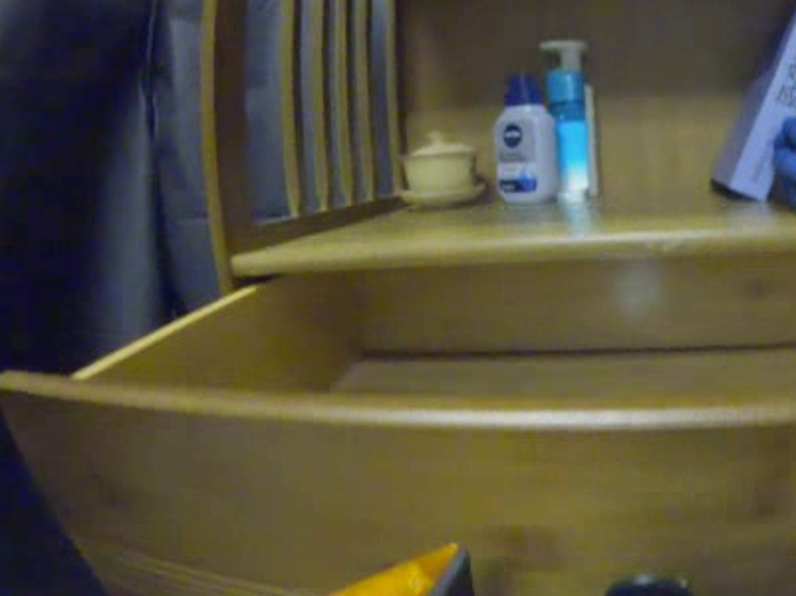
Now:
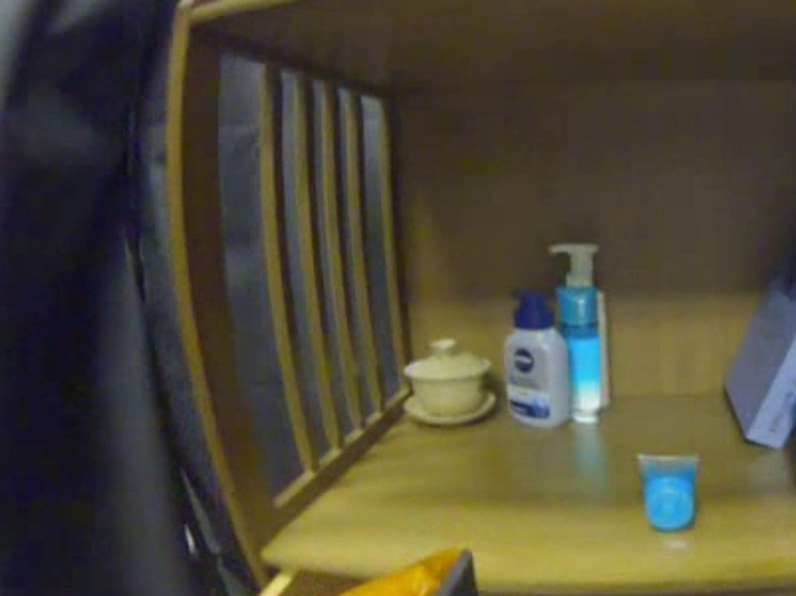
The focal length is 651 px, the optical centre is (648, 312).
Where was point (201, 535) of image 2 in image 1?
hidden
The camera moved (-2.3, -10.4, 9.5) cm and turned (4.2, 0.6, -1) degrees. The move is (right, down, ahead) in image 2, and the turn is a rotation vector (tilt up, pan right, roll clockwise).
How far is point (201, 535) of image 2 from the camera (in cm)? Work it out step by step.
Same point in image 1: hidden, so can't triangulate
Depth ~ 67.3 cm
